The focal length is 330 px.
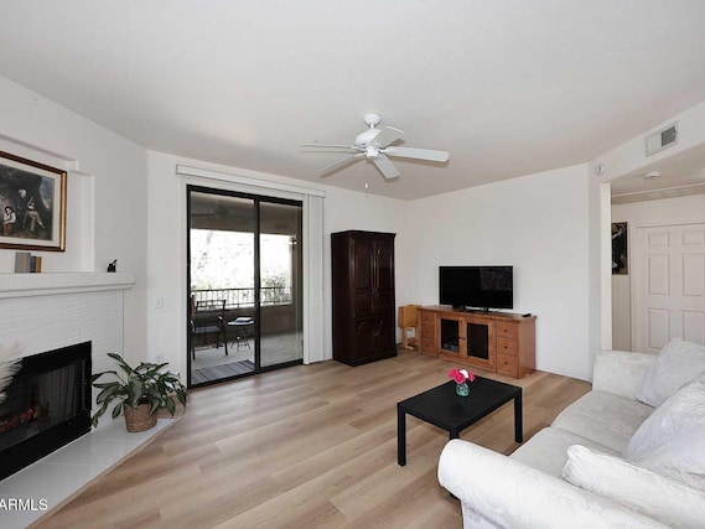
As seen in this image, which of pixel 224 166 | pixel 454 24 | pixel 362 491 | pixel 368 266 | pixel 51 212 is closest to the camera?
pixel 454 24

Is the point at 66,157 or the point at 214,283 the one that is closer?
the point at 66,157

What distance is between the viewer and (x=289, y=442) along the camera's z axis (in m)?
2.67

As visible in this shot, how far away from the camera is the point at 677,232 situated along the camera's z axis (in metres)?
4.48

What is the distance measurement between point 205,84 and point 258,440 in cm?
269

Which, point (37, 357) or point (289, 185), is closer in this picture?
point (37, 357)

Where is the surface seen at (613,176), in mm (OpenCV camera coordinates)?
(2721, -915, 3431)

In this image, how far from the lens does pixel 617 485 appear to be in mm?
1075

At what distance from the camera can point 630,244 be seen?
483 centimetres

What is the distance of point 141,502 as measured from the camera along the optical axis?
2.01 m

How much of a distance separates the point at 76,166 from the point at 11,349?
1.43 m

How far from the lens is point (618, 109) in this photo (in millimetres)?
2560

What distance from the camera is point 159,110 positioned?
2.61 metres

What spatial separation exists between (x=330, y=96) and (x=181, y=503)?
278 centimetres

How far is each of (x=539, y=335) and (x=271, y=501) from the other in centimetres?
384

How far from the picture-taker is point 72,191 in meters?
2.70

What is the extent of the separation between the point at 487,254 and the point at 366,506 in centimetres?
388

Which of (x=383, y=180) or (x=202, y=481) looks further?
(x=383, y=180)

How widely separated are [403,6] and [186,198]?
122 inches

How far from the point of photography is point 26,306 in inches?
89.1

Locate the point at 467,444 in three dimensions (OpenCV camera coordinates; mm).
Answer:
(480, 746, 1376)

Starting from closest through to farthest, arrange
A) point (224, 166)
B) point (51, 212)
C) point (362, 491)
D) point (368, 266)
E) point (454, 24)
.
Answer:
point (454, 24), point (362, 491), point (51, 212), point (224, 166), point (368, 266)

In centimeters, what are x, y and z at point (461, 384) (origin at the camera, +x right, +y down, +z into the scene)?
(84, 92, 254)
